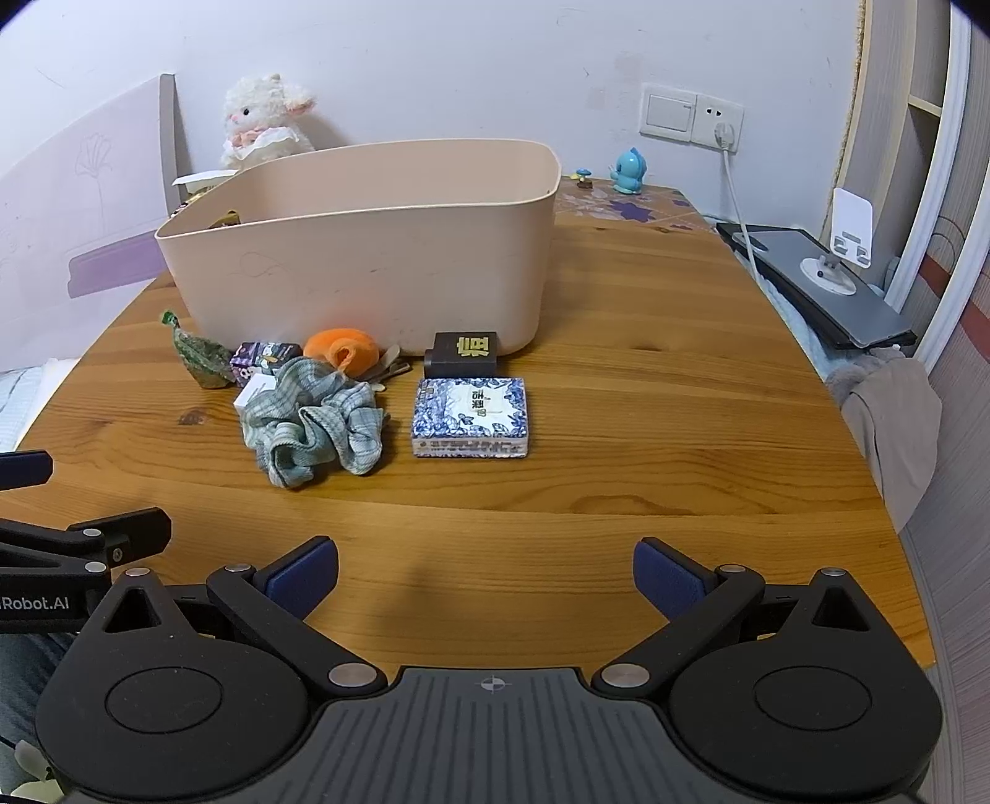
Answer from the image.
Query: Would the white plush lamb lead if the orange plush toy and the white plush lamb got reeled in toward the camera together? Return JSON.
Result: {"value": "no"}
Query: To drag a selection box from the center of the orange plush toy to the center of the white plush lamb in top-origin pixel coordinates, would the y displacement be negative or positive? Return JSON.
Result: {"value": "negative"}
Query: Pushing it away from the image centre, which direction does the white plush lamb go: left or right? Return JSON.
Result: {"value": "left"}
